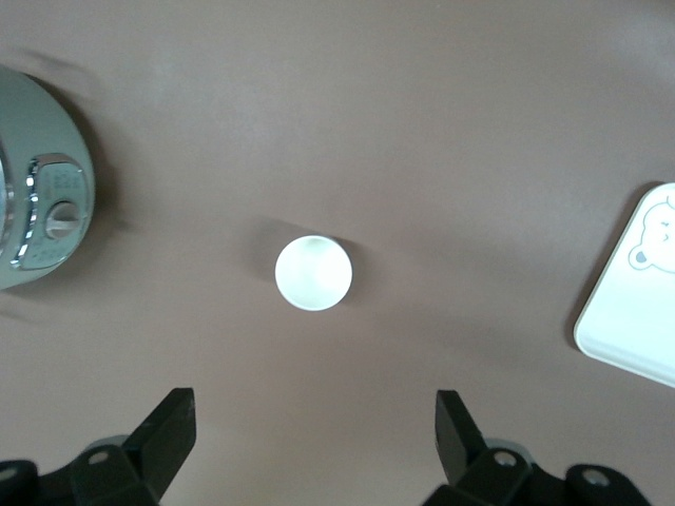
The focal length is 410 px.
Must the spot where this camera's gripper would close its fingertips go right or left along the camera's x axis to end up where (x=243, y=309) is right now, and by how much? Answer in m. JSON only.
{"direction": "left", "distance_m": 0.111}

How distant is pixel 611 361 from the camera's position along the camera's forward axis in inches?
19.62

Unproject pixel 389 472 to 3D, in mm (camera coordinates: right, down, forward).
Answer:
(66, 291, 549)

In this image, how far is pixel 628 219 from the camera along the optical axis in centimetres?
47.3

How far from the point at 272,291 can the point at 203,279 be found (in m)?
0.087

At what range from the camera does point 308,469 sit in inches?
21.72

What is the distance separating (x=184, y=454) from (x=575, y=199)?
484 mm

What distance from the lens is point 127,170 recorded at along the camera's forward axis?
1.575ft

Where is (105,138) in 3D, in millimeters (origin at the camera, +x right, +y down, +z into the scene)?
(-274, -139, 474)

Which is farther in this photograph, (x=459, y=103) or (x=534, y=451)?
(x=534, y=451)

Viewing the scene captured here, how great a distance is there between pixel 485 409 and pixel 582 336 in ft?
0.492

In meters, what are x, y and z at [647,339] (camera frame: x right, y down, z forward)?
(0.373, 0.101, 0.494)

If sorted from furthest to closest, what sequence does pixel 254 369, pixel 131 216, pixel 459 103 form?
pixel 254 369
pixel 131 216
pixel 459 103

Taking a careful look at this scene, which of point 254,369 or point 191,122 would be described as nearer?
point 191,122

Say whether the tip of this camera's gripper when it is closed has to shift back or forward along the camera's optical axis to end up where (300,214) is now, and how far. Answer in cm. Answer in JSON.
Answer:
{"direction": "forward", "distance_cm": 32.0}

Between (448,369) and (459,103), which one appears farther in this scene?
(448,369)

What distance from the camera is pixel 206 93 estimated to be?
0.461 meters

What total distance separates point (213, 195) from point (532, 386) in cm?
46.2

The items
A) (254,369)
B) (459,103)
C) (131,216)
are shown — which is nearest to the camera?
(459,103)

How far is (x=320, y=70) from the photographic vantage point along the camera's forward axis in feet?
1.483

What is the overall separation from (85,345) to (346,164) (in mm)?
407

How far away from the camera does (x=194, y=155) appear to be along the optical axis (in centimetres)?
47.5

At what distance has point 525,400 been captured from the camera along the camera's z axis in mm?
522

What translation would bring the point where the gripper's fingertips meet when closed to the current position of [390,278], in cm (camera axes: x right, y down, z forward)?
(7.1, -3.6, 33.2)

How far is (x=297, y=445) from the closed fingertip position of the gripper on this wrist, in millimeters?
427

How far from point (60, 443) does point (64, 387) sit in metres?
0.085

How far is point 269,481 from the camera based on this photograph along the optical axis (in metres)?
0.557
